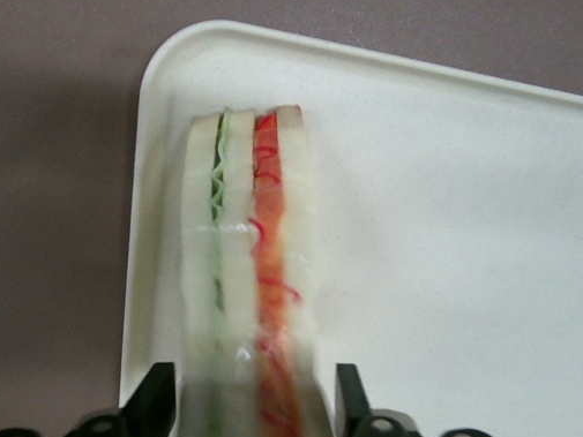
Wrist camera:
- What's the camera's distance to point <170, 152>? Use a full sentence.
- Point <170, 152> has a depth from the camera of 201 mm.
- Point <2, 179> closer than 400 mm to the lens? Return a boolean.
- True
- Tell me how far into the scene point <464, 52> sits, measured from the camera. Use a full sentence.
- The photo places point <464, 52> at a depth of 204 mm.
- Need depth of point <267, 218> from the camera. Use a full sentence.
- In camera coordinates, point <267, 218> has a depth of 155 mm.
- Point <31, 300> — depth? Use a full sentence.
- The camera is separated from point <31, 300> by 214 mm.
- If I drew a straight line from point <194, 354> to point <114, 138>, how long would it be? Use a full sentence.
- The distance of point <194, 354> from point <114, 138> is about 107 mm.
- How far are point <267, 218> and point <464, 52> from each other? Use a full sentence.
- The real-world distance between point <267, 218> and point <464, 52> is approximately 124 mm.
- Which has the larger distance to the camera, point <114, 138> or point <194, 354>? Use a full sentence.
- Between point <194, 354> and point <114, 138>, the one that lies farther from the camera is point <114, 138>.
